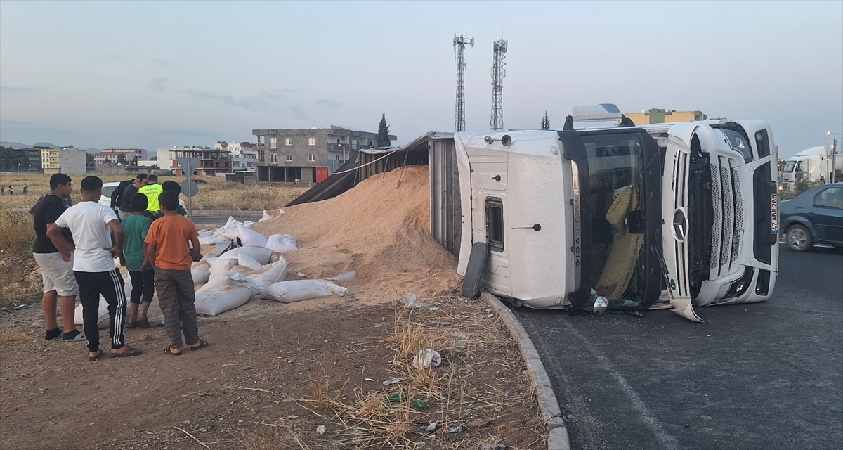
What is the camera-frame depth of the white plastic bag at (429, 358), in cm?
562.1
